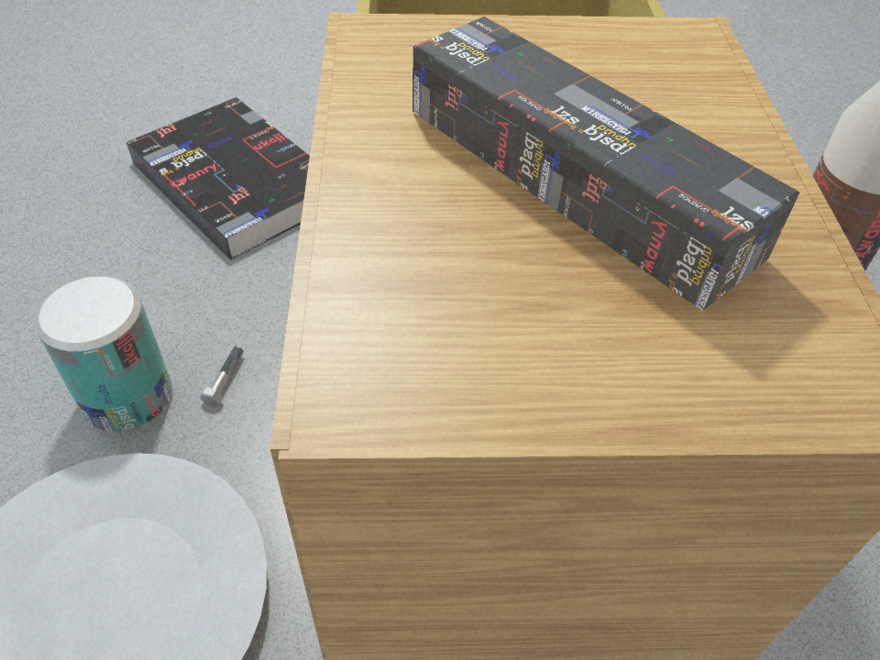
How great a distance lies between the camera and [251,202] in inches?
30.64

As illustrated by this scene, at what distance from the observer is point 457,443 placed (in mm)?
262

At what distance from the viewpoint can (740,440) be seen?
0.872 ft

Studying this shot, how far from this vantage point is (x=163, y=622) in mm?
526

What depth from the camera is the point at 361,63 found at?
419 millimetres

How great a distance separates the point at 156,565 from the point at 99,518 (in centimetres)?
6.1

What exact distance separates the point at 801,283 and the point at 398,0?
47.5 cm

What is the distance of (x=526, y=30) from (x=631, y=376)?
25.2 centimetres

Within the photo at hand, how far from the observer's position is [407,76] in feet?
1.352

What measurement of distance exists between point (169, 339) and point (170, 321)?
22 mm

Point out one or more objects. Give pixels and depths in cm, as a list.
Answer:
- bolt (221,379): 65.2 cm
- box (602,159): 30.8 cm

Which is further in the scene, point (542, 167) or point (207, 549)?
point (207, 549)

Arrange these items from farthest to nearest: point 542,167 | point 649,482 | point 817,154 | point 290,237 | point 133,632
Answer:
point 817,154 > point 290,237 > point 133,632 > point 542,167 > point 649,482

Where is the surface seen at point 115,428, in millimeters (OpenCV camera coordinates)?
(-259, 79, 621)

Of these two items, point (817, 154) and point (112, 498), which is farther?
point (817, 154)

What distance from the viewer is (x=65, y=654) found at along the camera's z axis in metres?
0.510

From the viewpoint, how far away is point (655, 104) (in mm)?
401

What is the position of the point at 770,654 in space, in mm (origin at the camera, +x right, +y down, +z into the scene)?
(224, 220, 527)
